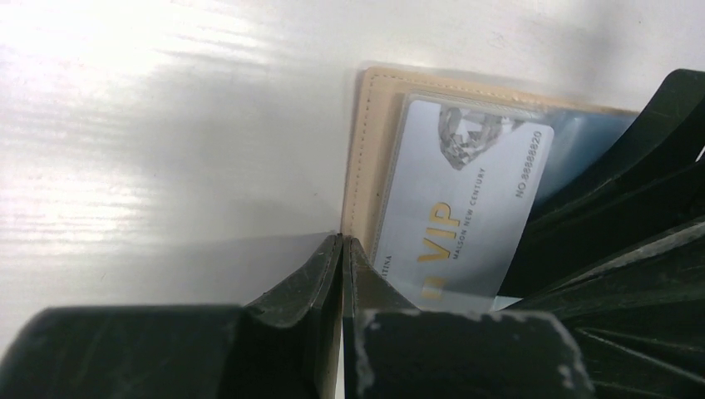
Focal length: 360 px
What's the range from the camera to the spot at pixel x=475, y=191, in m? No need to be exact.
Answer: 0.14
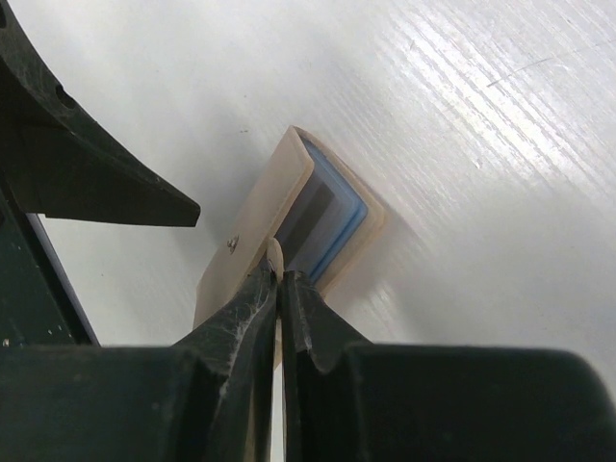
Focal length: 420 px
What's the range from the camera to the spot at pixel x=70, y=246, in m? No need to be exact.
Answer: 0.31
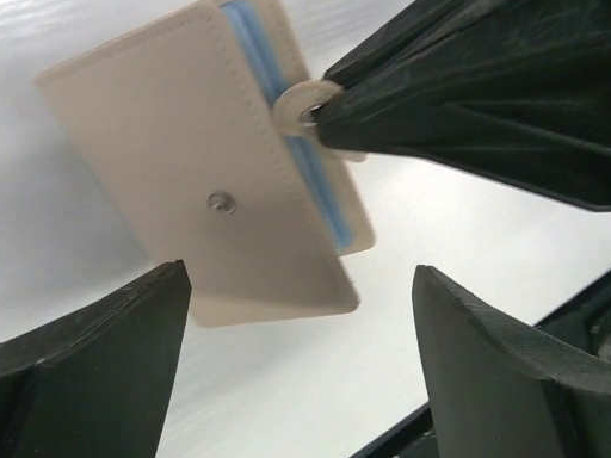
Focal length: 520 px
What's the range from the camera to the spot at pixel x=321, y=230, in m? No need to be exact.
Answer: 0.15
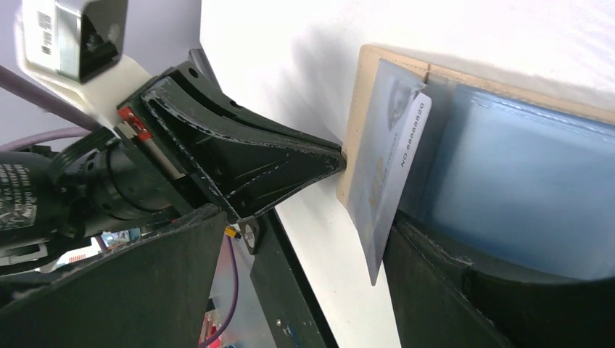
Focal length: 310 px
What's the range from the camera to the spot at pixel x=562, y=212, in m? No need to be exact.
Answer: 0.10
